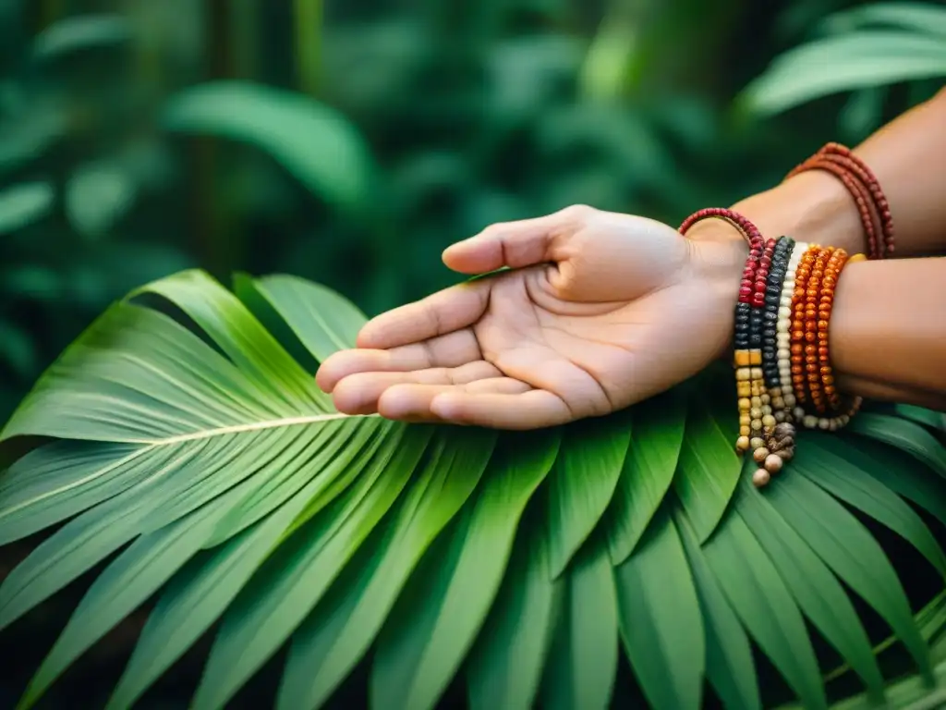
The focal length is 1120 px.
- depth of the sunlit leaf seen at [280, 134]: 72.6 cm
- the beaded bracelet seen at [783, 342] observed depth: 46.4 cm
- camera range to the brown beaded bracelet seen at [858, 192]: 54.1 cm
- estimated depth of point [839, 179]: 54.7 cm
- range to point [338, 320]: 55.7 cm
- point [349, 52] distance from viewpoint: 93.8 cm
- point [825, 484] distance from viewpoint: 44.5 cm
